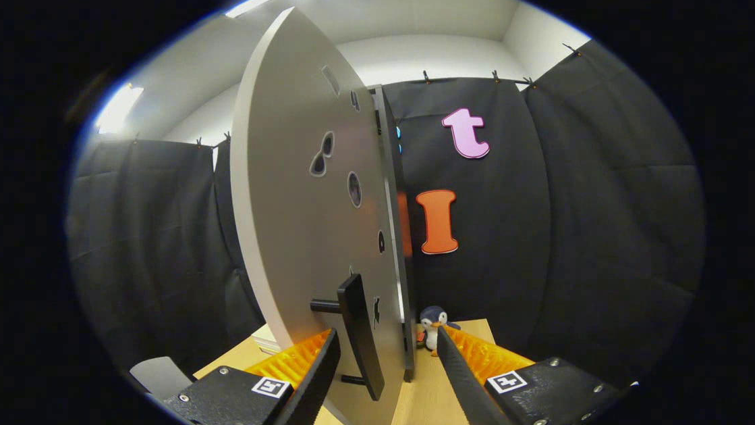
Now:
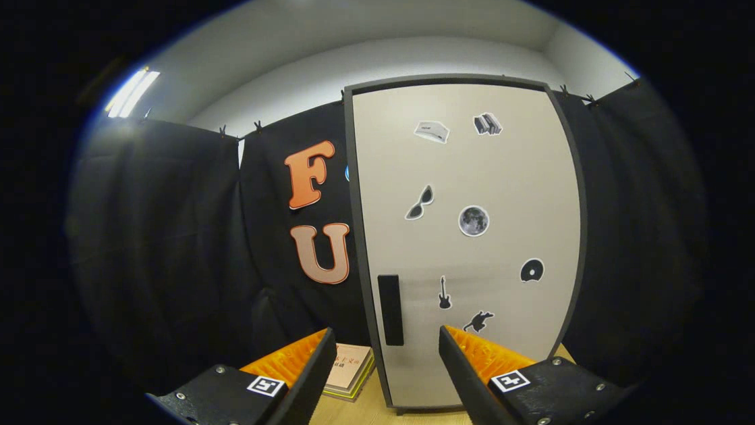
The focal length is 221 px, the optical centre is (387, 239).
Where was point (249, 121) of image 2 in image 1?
[220, 131]
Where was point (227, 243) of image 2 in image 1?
[205, 233]
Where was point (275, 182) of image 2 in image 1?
hidden
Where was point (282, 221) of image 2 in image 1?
hidden
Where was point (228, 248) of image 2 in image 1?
[206, 237]
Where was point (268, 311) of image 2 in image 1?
[239, 290]
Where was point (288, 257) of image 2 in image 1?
hidden
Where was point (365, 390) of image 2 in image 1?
hidden
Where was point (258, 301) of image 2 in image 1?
[231, 282]
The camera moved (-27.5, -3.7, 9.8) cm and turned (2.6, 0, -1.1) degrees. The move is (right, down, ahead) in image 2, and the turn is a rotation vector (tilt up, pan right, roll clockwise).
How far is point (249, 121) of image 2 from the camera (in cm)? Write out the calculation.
In image 1: (220, 131)
Lens distortion: too large to triangulate
Depth by eye ≈ 96.6 cm
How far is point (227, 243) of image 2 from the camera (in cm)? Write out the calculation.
In image 1: (205, 233)
Lens distortion: too large to triangulate
Depth by eye ≈ 81.3 cm
